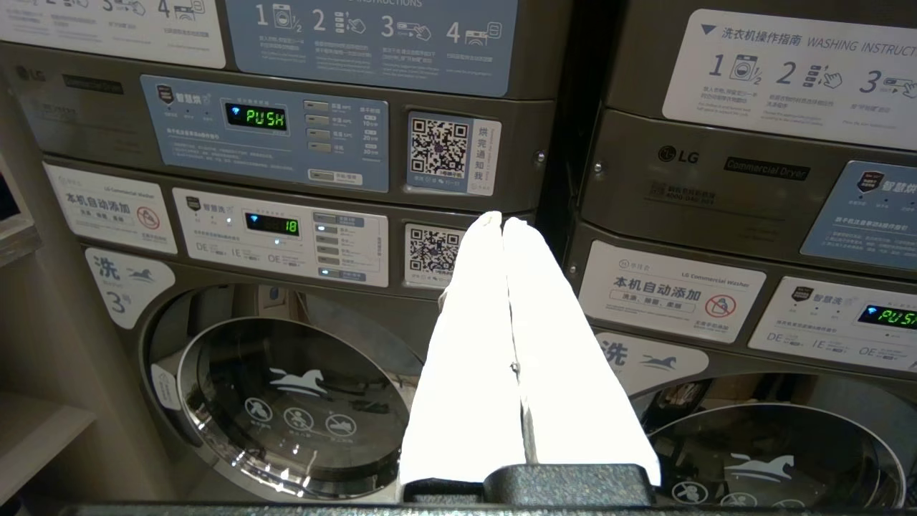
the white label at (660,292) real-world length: 19.1 centimetres.
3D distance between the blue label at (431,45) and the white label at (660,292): 37.4 centimetres.
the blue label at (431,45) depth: 46.0 centimetres.
